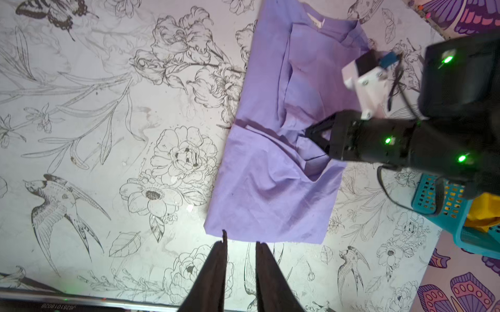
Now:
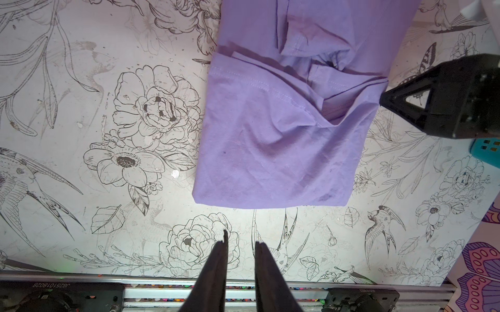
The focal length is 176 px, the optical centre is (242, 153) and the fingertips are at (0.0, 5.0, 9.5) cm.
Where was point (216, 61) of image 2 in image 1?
[234, 130]
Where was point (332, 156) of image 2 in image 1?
[312, 203]
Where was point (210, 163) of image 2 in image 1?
[221, 201]
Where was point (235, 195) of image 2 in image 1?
[237, 229]
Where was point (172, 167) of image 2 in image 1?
[188, 202]
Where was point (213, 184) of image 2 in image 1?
[221, 219]
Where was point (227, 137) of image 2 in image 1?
[235, 183]
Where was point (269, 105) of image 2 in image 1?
[268, 162]
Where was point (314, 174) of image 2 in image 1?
[298, 216]
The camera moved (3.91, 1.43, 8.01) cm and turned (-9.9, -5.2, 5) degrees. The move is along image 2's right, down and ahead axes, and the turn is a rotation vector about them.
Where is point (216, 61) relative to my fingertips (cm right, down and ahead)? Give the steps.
In image 1: (234, 130)
Lens distortion: small, but non-square pixels can throw off triangulation
Depth ≈ 20.7 cm
Right of the camera ≈ -3.1 cm
Down from the camera ≈ -10.1 cm
Offset = (right, down, depth) - fingertips = (-3.1, -10.1, 20.7) - (0.0, 5.0, 9.5) = (-3.1, -15.1, 11.2) cm
If I closed now, would that point be between the fingertips? no
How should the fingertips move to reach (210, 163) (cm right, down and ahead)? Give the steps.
In image 1: (221, 201)
Lens distortion: small
With the camera's turn undone = (221, 201) rotated by (9.9, 5.2, -5) degrees = (240, 170)
Disparity in x = 240 - 210 = 30 px
Pixels from centre = 240 - 242 = -2 px
Depth = (focal length * move right - pixels from centre * move ahead) / disparity = (176 * 3.91 - (-2) * 8.01) / 30 = (688.16 - (-16.02)) / 30 = 704.18 / 30 = 23.5 cm
Right of the camera = (x - centre x) * depth / focal length = (210 - 242) * 23.5 / 176 = -4.3 cm
Down from the camera = (y - centre y) * depth / focal length = (163 - 153) * 23.5 / 176 = 1.3 cm
Offset = (right, down, depth) - fingertips = (-4.3, 1.3, 23.5) - (0.0, 5.0, 9.5) = (-4.3, -3.7, 14.0) cm
If I closed now, would that point be between the fingertips? no
